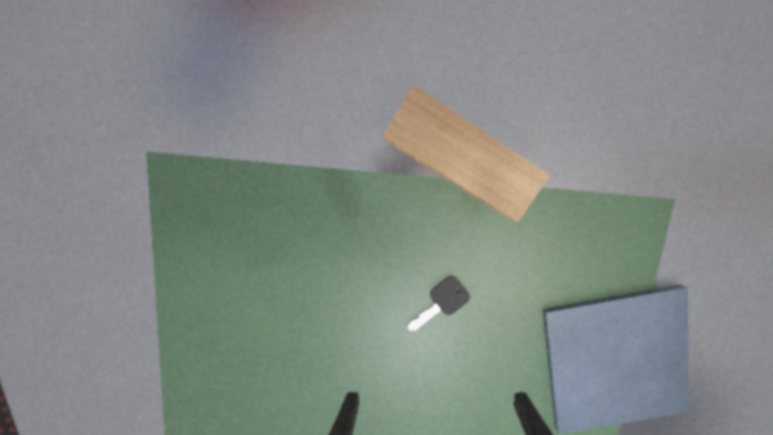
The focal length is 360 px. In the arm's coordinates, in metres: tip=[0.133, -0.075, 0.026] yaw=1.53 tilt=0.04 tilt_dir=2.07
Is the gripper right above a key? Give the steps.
Key: pixel (443, 300)
Where the gripper would land: (420, 303)
Error right in the image ≈ 0.017 m
Error up in the image ≈ 0.004 m
Image right, in the arm's axes = (cos(yaw), sin(yaw)) = (cos(1.53), sin(1.53)) = (0.041, 0.999)
Image up, in the arm's axes = (-sin(yaw), cos(yaw)) = (-0.999, 0.041)
Move = error right × image right + error up × image up = 0.017 × (0.041, 0.999) + 0.004 × (-0.999, 0.041) = (-0.003, 0.017) m
Target = tip + move = (0.133, -0.075) + (-0.003, 0.017) = (0.130, -0.058) m
Distance to move = √((-0.003)² + 0.017²) = 0.017 m
Lined up (within 0.02 m)? 0.017 < 0.02, so yes
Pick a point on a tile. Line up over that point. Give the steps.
Tile: pixel (618, 358)
Where the gripper would land: (420, 303)
Error right in the image ≈ 0.151 m
Error up in the image ≈ -0.043 m
Image right, in the arm's axes = (cos(yaw), sin(yaw)) = (cos(1.53), sin(1.53)) = (0.041, 0.999)
Image up, in the arm's axes = (-sin(yaw), cos(yaw)) = (-0.999, 0.041)
Move = error right × image right + error up × image up = 0.151 × (0.041, 0.999) + (-0.043) × (-0.999, 0.041) = (0.049, 0.149) m
Target = tip + move = (0.133, -0.075) + (0.049, 0.149) = (0.182, 0.074) m
Distance to move = √(0.049² + 0.149²) = 0.157 m
Lined up to begin with (within 0.02 m)? 0.157 ≥ 0.02, so no
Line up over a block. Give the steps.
Block: pixel (464, 154)
Where the gripper would land: (420, 303)
Error right in the image ≈ 0.024 m
Error up in the image ≈ 0.105 m
Image right, in the arm's axes = (cos(yaw), sin(yaw)) = (cos(1.53), sin(1.53)) = (0.041, 0.999)
Image up, in the arm's axes = (-sin(yaw), cos(yaw)) = (-0.999, 0.041)
Move = error right × image right + error up × image up = 0.024 × (0.041, 0.999) + 0.105 × (-0.999, 0.041) = (-0.104, 0.028) m
Target = tip + move = (0.133, -0.075) + (-0.104, 0.028) = (0.029, -0.047) m
Distance to move = √((-0.104)² + 0.028²) = 0.108 m
Lined up to begin with (within 0.02 m)? 0.108 ≥ 0.02, so no
